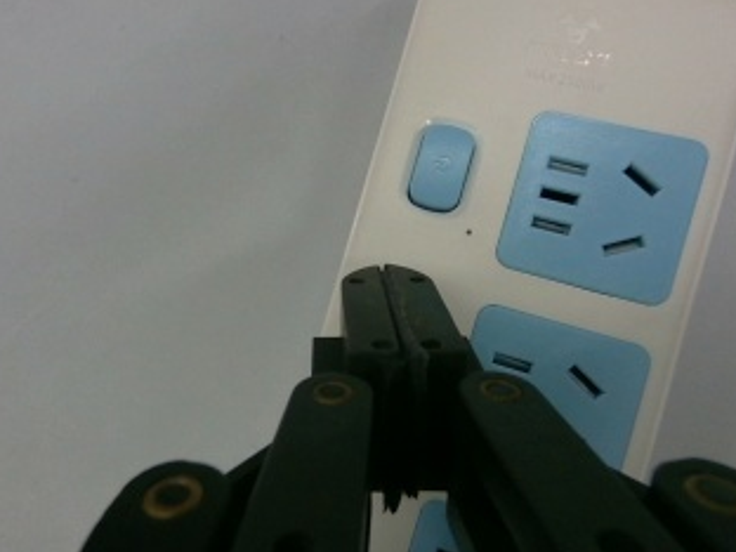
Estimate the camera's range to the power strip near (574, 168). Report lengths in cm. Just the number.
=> 10.7
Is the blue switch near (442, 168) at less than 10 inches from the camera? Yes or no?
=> Yes.
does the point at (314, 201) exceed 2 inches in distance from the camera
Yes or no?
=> Yes.
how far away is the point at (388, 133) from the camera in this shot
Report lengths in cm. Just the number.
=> 11.3
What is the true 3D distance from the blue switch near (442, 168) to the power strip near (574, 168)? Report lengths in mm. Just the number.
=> 27
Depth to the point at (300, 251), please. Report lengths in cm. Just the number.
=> 14.6
